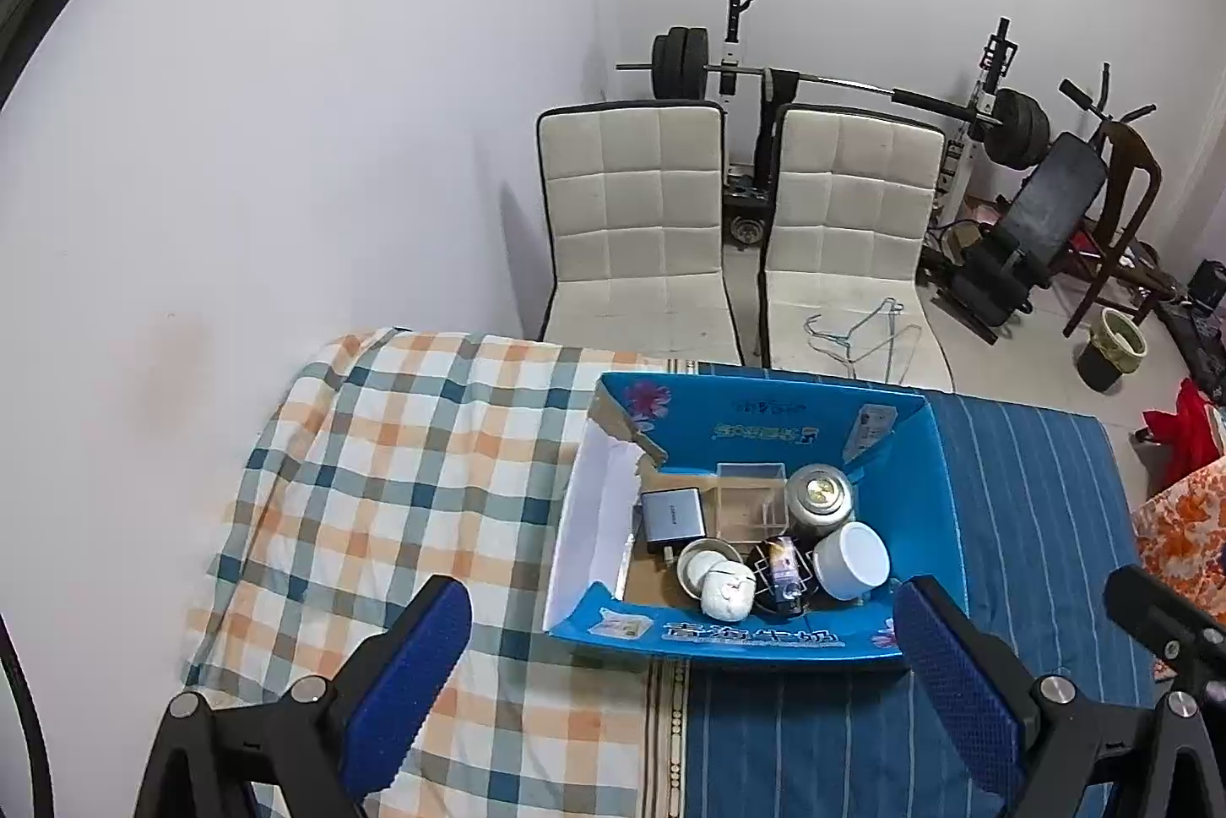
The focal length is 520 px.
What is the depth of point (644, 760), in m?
0.39
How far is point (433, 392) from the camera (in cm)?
59.8
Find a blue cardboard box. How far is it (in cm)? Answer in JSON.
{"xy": [744, 639], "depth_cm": 39.9}
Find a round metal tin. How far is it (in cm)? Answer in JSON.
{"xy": [817, 497], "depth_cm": 47.5}
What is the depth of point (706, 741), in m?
0.40
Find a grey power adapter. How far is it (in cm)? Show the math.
Position in the image: (672, 514)
Edge pixels: (668, 490), (678, 552)
Apparent size = √((678 − 668)² + (552 − 490)²) = 63 px
Actual size ≈ 6.0 cm
Distance = focal length × actual size / apparent size = 520 × 6.0 / 63 = 49.5 cm
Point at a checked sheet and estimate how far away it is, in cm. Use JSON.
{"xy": [381, 461], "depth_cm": 54.8}
